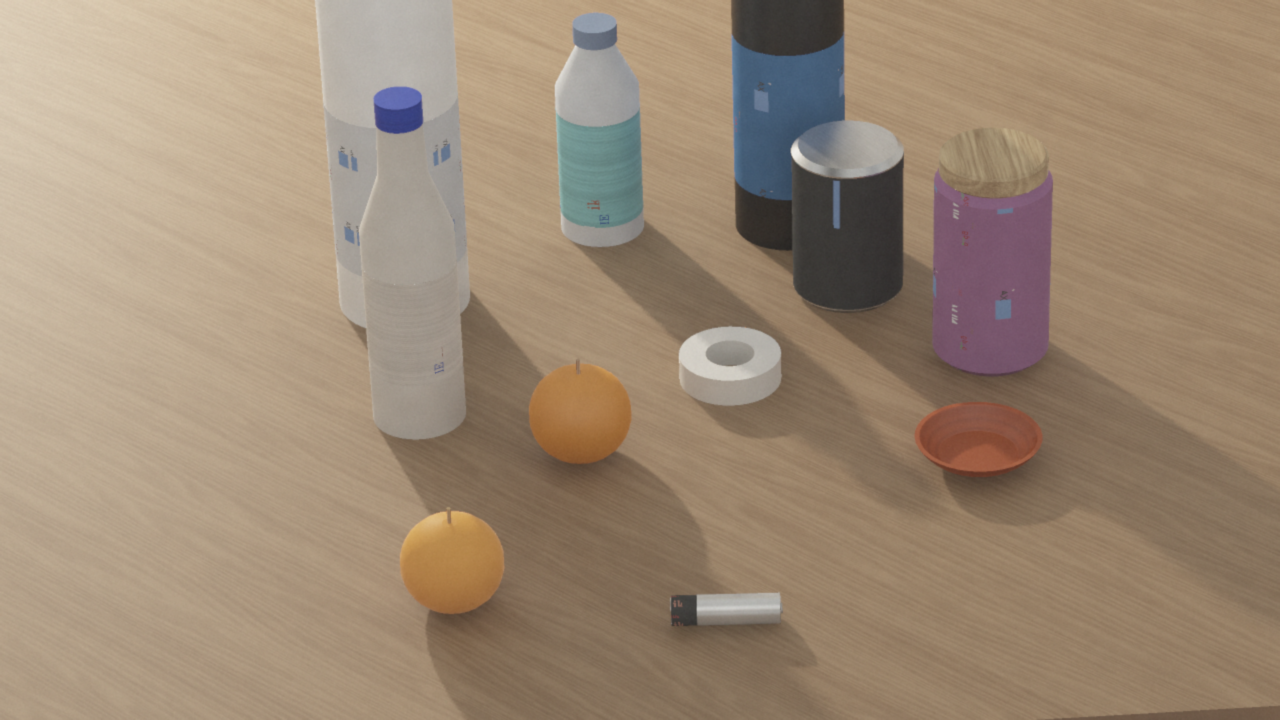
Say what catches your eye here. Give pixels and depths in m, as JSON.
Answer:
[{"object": "bottle", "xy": [599, 138], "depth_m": 2.755}, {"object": "bowl", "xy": [978, 438], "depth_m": 2.574}]

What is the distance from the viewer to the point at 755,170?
9.067 feet

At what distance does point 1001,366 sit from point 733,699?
382 mm

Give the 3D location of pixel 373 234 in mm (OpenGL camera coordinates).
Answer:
(-166, 78, -2533)

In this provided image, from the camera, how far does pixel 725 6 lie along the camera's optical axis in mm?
3101

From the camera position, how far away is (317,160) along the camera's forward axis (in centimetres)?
291.6

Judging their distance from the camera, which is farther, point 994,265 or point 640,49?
point 640,49

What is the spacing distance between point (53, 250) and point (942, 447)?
0.660 m

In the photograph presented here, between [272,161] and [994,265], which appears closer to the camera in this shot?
[994,265]

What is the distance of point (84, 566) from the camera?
8.171 ft

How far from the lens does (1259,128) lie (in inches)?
114.71

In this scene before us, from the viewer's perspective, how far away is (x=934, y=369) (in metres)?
2.653

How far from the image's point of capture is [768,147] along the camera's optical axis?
9.016ft

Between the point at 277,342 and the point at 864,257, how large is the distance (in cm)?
39.3

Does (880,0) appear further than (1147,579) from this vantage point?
Yes

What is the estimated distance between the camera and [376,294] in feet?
8.373

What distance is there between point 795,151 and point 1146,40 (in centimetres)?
45.6

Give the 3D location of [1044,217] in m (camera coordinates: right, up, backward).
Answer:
(0.257, 0.091, -2.592)
